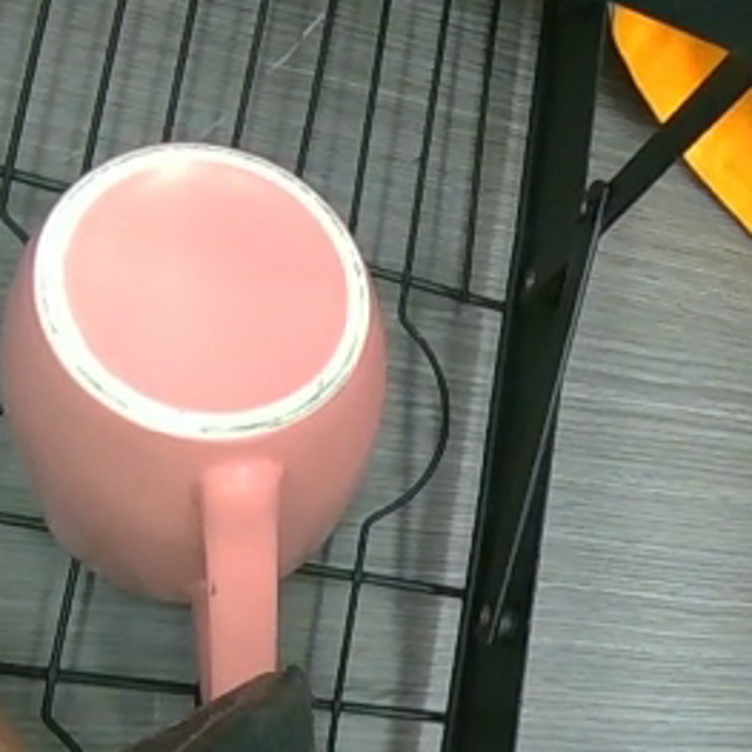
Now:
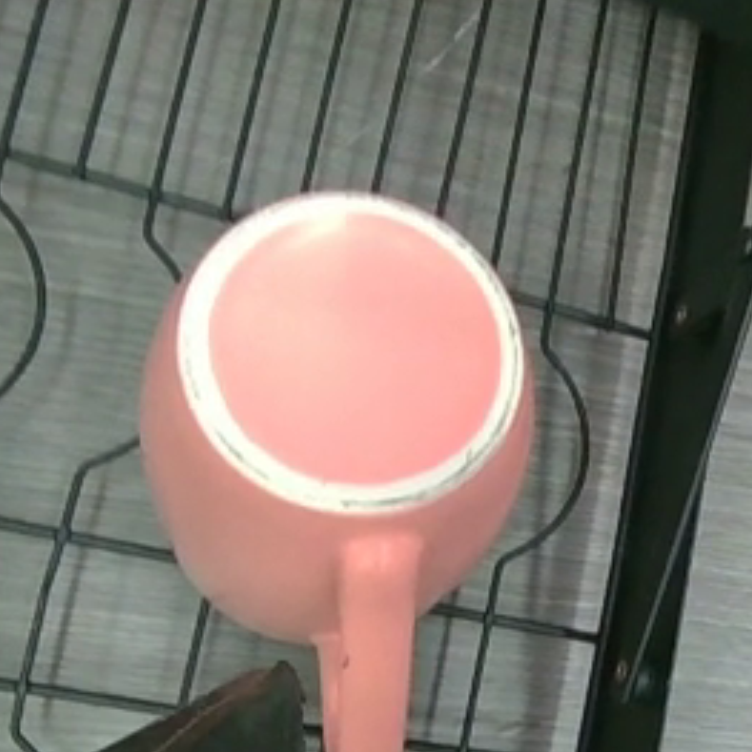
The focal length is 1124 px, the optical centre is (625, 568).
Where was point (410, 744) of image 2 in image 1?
hidden
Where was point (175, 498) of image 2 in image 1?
[36, 442]
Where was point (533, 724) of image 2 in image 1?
[406, 692]
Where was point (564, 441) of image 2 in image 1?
[427, 419]
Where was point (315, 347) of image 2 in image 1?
[168, 286]
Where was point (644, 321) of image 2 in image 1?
[499, 302]
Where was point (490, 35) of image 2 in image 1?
[338, 33]
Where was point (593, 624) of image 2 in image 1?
[460, 587]
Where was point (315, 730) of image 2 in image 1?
[190, 699]
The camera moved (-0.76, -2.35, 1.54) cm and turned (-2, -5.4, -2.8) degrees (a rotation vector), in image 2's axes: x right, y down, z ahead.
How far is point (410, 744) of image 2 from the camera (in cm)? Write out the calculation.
In image 1: hidden, so can't triangulate
Depth by eye ≈ 30.0 cm
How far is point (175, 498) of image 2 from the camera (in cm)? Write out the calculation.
In image 1: (36, 442)
Lens distortion: small
With the camera's turn undone = (36, 442) rotated by (2, 5.4, 2.8) degrees = (170, 383)
Shift in y = 383 - 498 = -115 px
Pixels from centre = 383 - 568 = -185 px
Depth = (focal length · move down - pixels from centre · move ahead) / shift = (1124 · (-2.35) - (-185) · 1.54) / (-115) = (-2641.4 - (-284.9)) / (-115) = -2356.5 / (-115) = 20.5 cm
